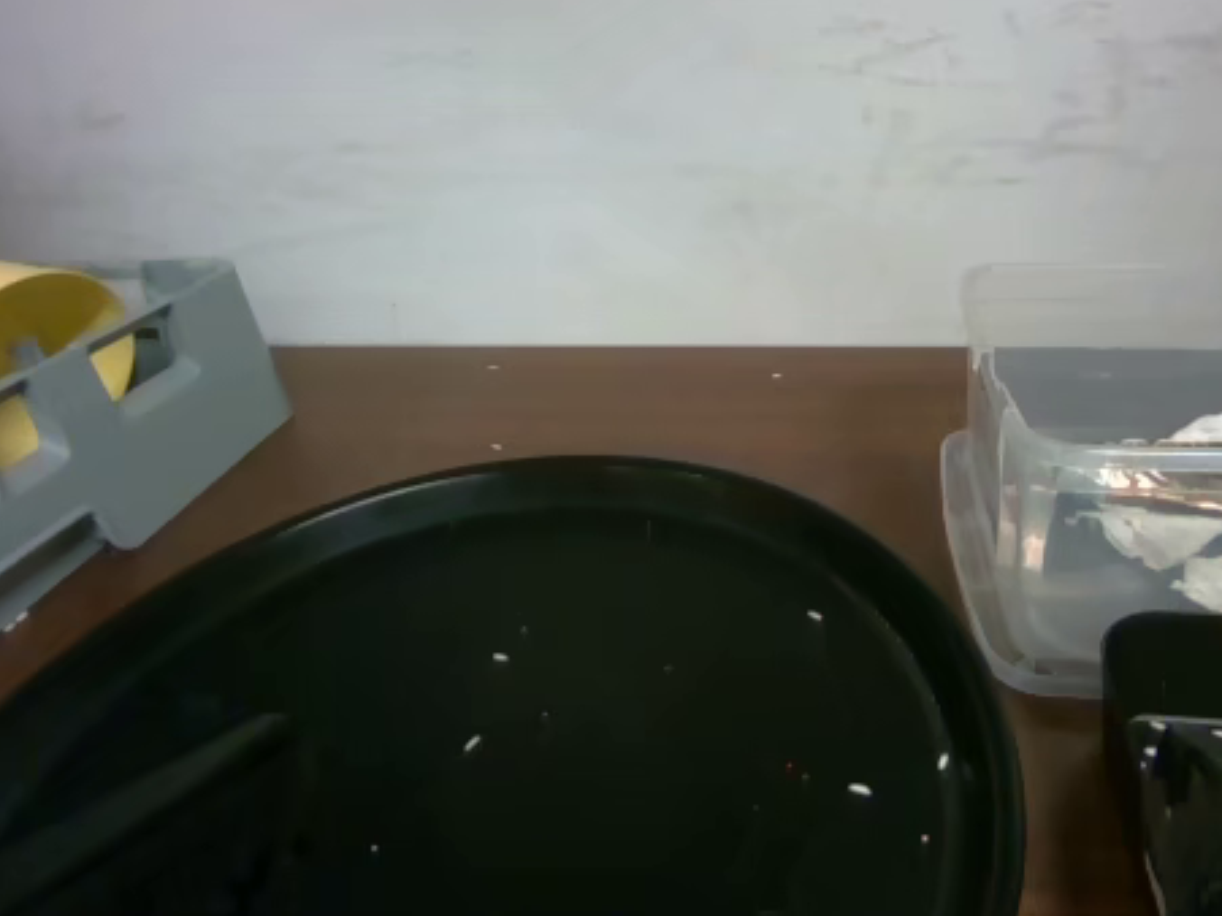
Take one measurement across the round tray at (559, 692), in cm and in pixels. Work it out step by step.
Actual size ~ 36.0 cm
Opposite edges: (20, 692), (990, 696)
Size in pixels = sqrt((990 - 20)**2 + (696 - 692)**2) = 970 px
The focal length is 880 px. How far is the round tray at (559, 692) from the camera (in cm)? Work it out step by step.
Depth = focal length * actual size / size in pixels = 880 * 36.0 / 970 = 32.7 cm
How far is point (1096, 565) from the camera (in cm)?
30.0
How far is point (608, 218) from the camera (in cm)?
59.9
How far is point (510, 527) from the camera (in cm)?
43.7
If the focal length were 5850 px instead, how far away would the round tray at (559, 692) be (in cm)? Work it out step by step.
Depth = focal length * actual size / size in pixels = 5850 * 36.0 / 970 = 217.1 cm
